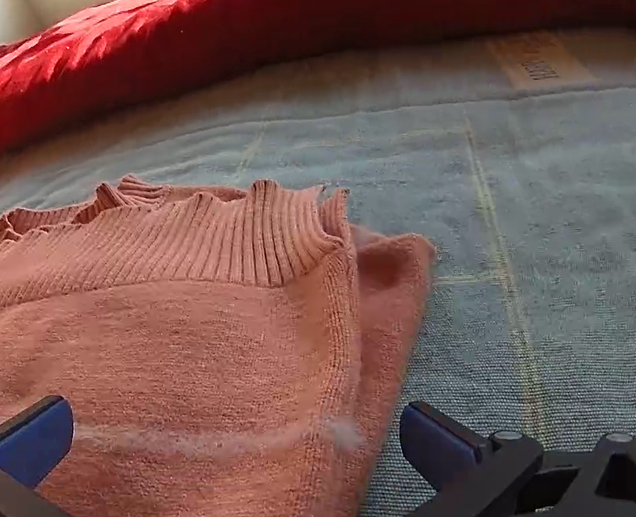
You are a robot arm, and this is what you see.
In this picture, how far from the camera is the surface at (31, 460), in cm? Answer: About 9.3 cm.
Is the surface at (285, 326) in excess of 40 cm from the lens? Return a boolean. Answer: False
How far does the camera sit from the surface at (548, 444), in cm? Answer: About 15.3 cm.
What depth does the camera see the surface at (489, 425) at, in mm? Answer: About 165 mm.
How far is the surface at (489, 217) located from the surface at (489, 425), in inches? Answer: About 4.7 in.
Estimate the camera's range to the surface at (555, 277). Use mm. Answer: About 210 mm.
